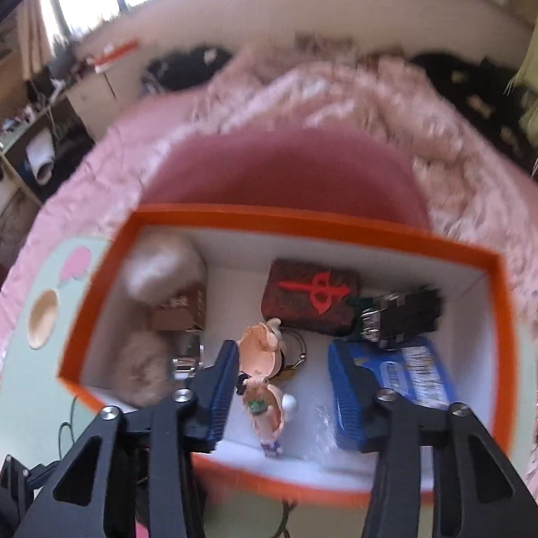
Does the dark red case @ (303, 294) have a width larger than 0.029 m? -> yep
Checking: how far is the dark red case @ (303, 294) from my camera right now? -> 152 mm
